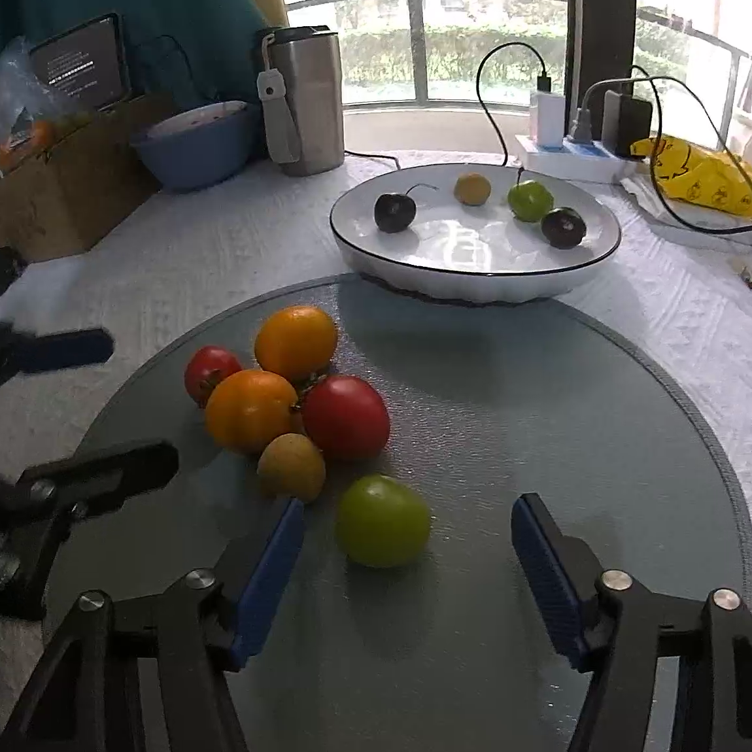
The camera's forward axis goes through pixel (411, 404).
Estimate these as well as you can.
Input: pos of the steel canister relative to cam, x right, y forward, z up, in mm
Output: (-94, 295, 277)
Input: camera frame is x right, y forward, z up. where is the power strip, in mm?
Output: (159, 314, 235)
